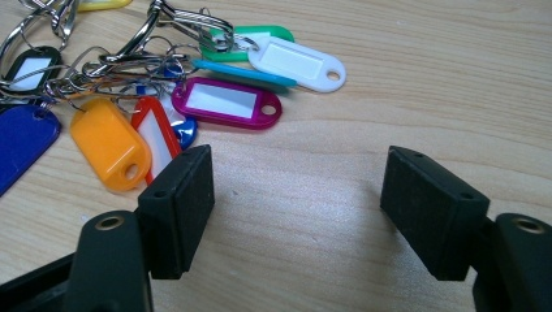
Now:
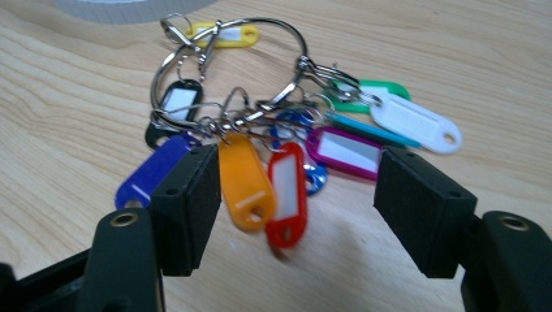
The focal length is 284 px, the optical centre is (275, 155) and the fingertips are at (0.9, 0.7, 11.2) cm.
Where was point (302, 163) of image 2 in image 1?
[166, 119]
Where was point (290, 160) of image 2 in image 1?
[152, 117]
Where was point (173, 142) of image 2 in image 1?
[13, 114]
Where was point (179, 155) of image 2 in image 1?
[20, 128]
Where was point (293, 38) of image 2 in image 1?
out of view
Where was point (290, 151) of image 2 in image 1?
[148, 108]
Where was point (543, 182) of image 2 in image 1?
[428, 108]
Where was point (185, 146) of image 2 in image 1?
[32, 117]
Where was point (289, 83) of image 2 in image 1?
[139, 31]
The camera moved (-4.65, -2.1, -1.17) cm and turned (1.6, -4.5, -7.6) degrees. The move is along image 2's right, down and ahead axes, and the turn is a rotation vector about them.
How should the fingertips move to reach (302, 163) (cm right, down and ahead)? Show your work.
Match in image 1: (166, 119)
Lens distortion: small
Without the rotation = (166, 119) rotated by (-1.6, 4.5, 7.6) degrees = (196, 116)
Disparity in x = 196 - 302 = -106 px
Pixels from centre = 196 - 275 = -79 px
Depth = (focal length × move right - pixels from centre × move ahead) / disparity = (284 × (-4.65) - (-79) × (-1.17)) / (-106) = (-1320.6 - 92.43) / (-106) = -1413.03 / (-106) = 13.3 cm
Right of the camera = (x - centre x) × depth / focal length = (302 - 275) × 13.3 / 284 = 1.3 cm
Down from the camera = (y - centre y) × depth / focal length = (163 - 155) × 13.3 / 284 = 0.4 cm
Offset = (right, down, depth) - fingertips = (1.3, 0.4, 13.3) - (0.9, 0.7, 11.2) = (0.4, -0.3, 2.1) cm
Would closing now pinch that exact spot? no
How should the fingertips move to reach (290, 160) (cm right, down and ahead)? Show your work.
Match in image 1: (152, 117)
Lens distortion: small
Without the rotation = (152, 117) rotated by (-1.6, 4.5, 7.6) degrees = (183, 112)
Disparity in x = 183 - 290 = -107 px
Pixels from centre = 183 - 275 = -92 px
Depth = (focal length × move right - pixels from centre × move ahead) / disparity = (284 × (-4.65) - (-92) × (-1.17)) / (-107) = (-1320.6 - 107.64) / (-107) = -1428.24 / (-107) = 13.3 cm
Right of the camera = (x - centre x) × depth / focal length = (290 - 275) × 13.3 / 284 = 0.7 cm
Down from the camera = (y - centre y) × depth / focal length = (160 - 155) × 13.3 / 284 = 0.2 cm
Offset = (right, down, depth) - fingertips = (0.7, 0.2, 13.3) - (0.9, 0.7, 11.2) = (-0.2, -0.5, 2.1) cm
Would closing now pinch that exact spot? no
